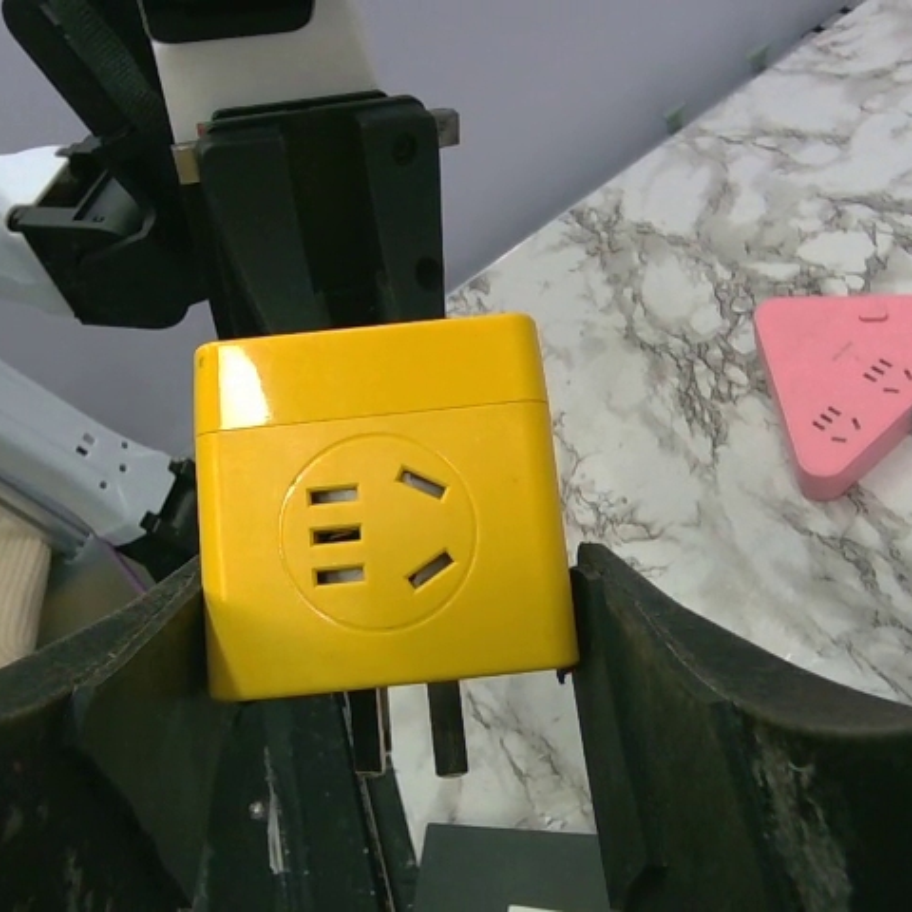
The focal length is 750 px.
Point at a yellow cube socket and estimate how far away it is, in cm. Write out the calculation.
Location: (382, 508)
Edge pixels: (200, 524), (557, 489)
Span in pixels = √((557 − 200)² + (524 − 489)²) = 359 px
Physical span ≈ 5.7 cm
Distance = focal length × physical span ÷ span in pixels = 750 × 5.7 ÷ 359 = 11.9 cm
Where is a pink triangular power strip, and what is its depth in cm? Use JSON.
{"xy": [859, 369], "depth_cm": 43.6}
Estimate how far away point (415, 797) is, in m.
0.464
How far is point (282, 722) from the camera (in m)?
0.553
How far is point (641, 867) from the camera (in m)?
0.095
